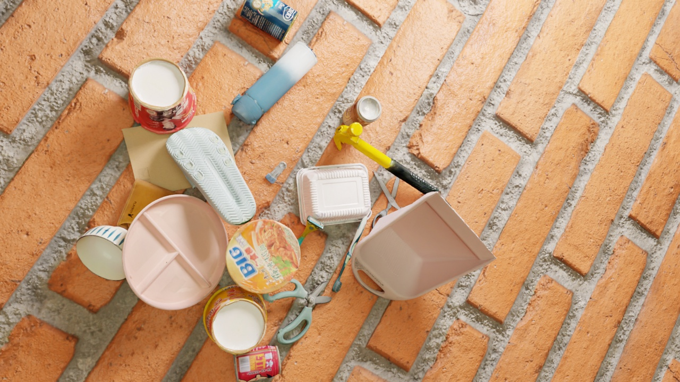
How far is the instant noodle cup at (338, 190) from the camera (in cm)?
110.9
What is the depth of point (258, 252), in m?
0.973
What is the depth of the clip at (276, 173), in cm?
109.2
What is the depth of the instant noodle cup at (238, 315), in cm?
101.2
